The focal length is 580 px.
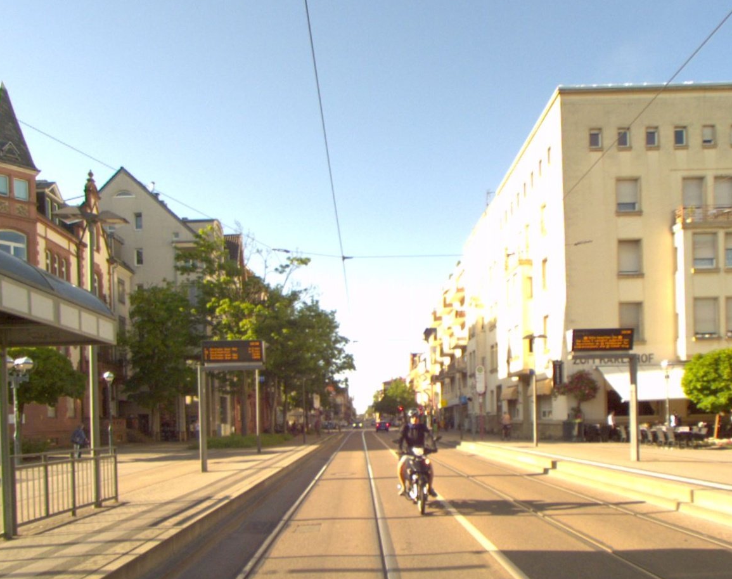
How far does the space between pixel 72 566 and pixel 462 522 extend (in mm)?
5427

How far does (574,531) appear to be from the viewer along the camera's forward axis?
760 centimetres

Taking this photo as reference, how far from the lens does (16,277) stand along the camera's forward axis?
5381 mm

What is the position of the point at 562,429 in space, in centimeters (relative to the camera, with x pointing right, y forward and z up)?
(1062, 3039, -748)

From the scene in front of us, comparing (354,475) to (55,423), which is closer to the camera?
(354,475)

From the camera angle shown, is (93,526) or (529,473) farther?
(529,473)

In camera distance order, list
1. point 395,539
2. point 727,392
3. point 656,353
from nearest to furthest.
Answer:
point 395,539 → point 727,392 → point 656,353

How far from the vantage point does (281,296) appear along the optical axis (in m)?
34.1

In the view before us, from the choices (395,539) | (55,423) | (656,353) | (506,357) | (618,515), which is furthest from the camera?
(506,357)

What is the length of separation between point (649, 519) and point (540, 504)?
2.05 metres

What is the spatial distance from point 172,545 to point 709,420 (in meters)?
31.4

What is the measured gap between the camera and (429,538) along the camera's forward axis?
24.1 feet

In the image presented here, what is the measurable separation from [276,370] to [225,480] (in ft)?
87.9

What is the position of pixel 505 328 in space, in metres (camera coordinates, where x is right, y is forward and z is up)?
(10.44, 43.77, -3.02)

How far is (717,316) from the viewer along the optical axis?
30.1 m

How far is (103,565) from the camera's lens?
511 cm

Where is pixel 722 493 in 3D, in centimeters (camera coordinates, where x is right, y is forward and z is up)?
(561, 861, -316)

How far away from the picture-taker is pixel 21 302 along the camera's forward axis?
16.4ft

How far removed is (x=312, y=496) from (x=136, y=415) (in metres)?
37.9

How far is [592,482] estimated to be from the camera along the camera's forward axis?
467 inches

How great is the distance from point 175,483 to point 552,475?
930 cm

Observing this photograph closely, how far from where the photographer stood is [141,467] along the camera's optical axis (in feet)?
64.4

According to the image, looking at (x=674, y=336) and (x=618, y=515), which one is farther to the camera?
(x=674, y=336)
